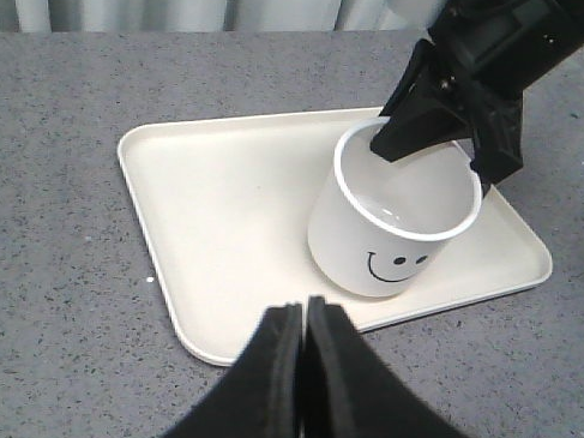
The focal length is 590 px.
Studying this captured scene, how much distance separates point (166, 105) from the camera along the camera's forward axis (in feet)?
1.67

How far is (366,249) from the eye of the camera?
352 millimetres

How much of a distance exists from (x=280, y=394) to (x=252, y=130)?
434 mm

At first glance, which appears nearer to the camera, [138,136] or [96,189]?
[96,189]

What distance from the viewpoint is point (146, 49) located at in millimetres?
561

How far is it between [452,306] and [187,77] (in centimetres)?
31.4

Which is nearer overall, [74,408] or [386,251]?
[74,408]

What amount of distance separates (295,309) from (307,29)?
0.59 metres

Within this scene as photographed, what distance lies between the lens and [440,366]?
38.5 centimetres

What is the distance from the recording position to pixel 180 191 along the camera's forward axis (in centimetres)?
43.7

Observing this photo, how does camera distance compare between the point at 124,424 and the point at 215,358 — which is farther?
the point at 215,358

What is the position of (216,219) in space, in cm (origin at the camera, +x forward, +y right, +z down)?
(42.6, -5.5, 0.0)

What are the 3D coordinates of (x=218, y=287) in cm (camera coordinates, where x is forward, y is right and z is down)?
(38.5, -4.8, 4.4)

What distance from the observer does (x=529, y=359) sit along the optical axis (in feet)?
1.33

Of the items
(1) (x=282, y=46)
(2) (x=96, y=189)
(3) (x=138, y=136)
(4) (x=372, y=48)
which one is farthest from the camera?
(4) (x=372, y=48)

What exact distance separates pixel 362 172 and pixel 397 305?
95mm

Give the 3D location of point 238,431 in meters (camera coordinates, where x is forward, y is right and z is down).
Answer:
(0.073, -0.007, 0.026)

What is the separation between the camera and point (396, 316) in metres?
0.39

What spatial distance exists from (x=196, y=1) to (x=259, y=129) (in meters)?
0.18

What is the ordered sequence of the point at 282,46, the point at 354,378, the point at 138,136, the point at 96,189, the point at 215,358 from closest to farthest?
the point at 354,378 < the point at 215,358 < the point at 96,189 < the point at 138,136 < the point at 282,46

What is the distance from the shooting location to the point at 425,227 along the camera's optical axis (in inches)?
15.73

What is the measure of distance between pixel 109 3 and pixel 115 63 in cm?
7.4

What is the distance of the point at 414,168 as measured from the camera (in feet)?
1.31
